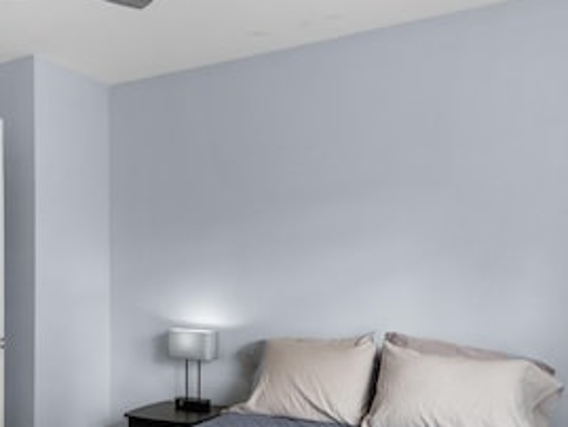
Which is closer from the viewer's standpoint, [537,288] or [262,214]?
[537,288]

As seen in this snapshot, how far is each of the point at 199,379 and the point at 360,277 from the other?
3.66 feet

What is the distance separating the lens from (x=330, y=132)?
11.3 ft

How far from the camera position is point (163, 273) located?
381cm

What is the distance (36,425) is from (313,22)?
255 cm

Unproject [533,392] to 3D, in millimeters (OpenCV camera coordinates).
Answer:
(956, 706, 2627)

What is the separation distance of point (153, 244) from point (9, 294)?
0.88 metres

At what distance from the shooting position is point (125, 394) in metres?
3.84

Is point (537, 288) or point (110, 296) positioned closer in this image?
point (537, 288)

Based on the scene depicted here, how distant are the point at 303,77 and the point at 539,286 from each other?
5.11 feet

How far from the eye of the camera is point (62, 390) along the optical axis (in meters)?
3.53

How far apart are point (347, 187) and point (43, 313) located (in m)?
1.78

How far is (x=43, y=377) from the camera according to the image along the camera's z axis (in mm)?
3400

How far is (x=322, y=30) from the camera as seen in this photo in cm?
339

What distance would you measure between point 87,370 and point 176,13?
6.84 feet

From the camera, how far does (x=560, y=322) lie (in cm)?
289

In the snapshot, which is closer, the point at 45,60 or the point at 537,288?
the point at 537,288

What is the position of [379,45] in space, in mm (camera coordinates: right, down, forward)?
(444, -812, 3389)

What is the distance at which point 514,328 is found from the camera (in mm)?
2959

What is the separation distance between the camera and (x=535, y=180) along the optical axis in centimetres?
301

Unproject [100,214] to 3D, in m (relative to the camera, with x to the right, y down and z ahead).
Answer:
(-1.15, 0.01, 3.95)
